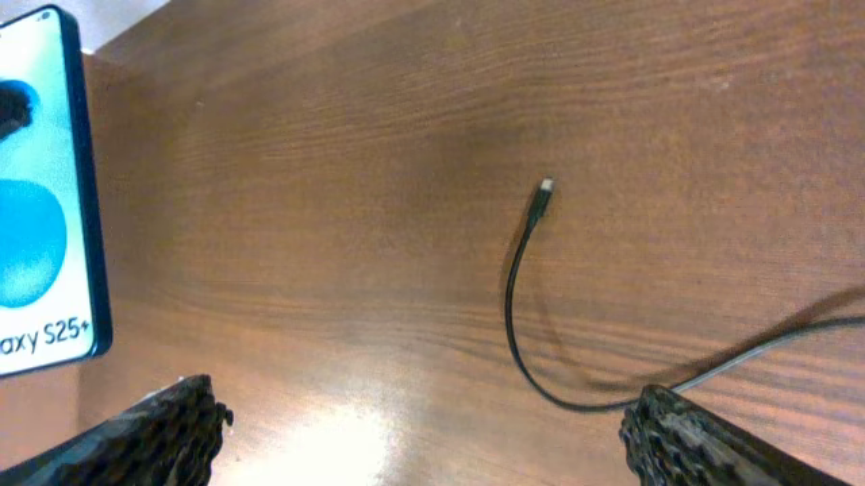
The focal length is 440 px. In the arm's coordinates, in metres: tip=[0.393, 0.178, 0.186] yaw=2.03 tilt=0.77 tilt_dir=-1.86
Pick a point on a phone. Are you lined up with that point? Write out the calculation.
Phone: pixel (56, 311)
Going straight down, the gripper lands at: (623, 321)
Offset right in the image ≈ -0.174 m
Offset up in the image ≈ 0.010 m
Image right, in the arm's axes = (cos(yaw), sin(yaw)) = (cos(2.03), sin(2.03)) = (-0.443, 0.896)
Image up, in the arm's axes = (-sin(yaw), cos(yaw)) = (-0.896, -0.443)
Move = offset right * image right + offset up * image up = -0.174 * (-0.443, 0.896) + 0.010 * (-0.896, -0.443) = (0.068, -0.160) m
New position = tip + move = (0.393, 0.178) + (0.068, -0.160) = (0.461, 0.018) m
Length of the move = sqrt(0.068^2 + (-0.160)^2) = 0.174 m
Lined up (within 0.02 m)? 0.174 >= 0.02, so no
